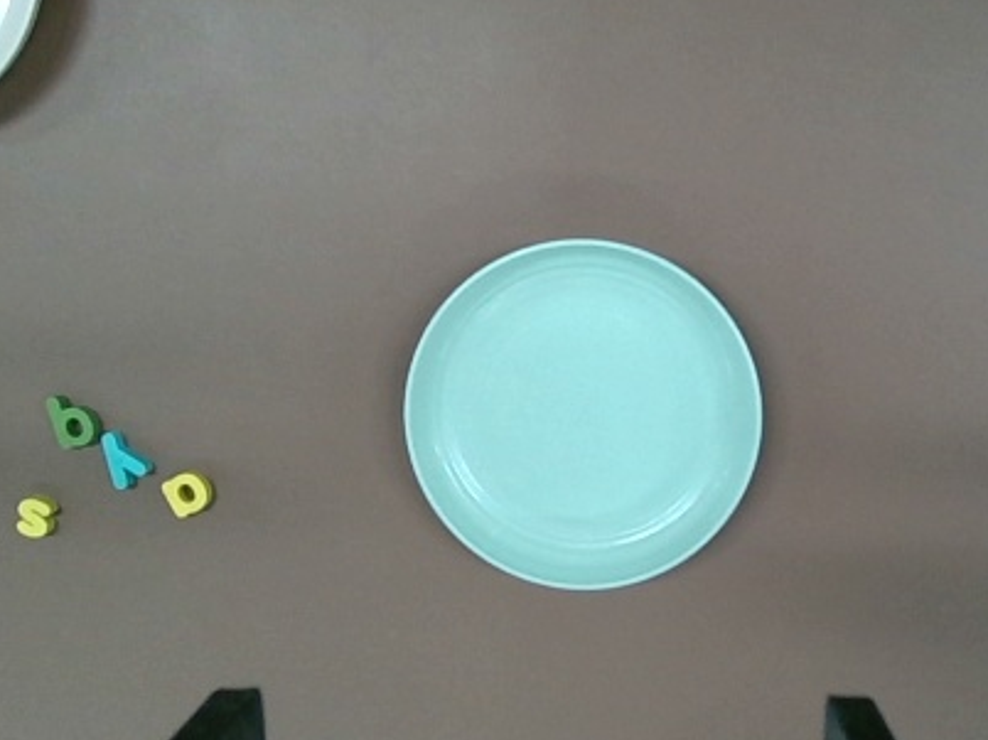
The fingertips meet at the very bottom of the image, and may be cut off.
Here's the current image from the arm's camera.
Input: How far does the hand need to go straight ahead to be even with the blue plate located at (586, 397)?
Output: 38.7 cm
